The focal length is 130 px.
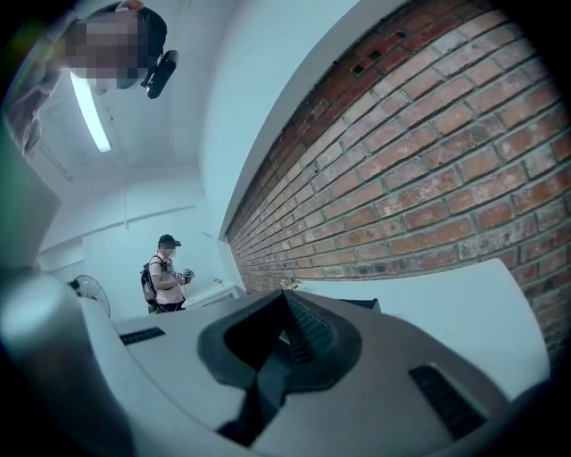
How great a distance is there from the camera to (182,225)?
1.91 m

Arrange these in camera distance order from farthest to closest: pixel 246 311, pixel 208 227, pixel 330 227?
1. pixel 208 227
2. pixel 330 227
3. pixel 246 311

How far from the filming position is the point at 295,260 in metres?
0.72

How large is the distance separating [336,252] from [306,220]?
0.19 metres

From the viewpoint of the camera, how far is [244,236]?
132.0cm

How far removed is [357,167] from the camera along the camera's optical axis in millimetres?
361

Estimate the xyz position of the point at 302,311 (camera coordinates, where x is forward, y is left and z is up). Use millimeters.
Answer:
(81, -11, -57)

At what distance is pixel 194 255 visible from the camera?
6.177 ft

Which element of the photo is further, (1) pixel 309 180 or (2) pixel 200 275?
(2) pixel 200 275

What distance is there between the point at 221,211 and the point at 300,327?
1.38 m

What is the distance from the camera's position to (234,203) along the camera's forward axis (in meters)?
1.06

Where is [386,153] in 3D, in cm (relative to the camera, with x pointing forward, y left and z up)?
(28.4, -26.7, 19.4)

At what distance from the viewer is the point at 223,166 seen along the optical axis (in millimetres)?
930

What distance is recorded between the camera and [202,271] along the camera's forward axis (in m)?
1.86

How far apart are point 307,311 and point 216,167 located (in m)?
1.39

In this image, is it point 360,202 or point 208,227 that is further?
point 208,227

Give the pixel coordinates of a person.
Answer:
[165, 272]

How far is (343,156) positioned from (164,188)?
110.50 inches
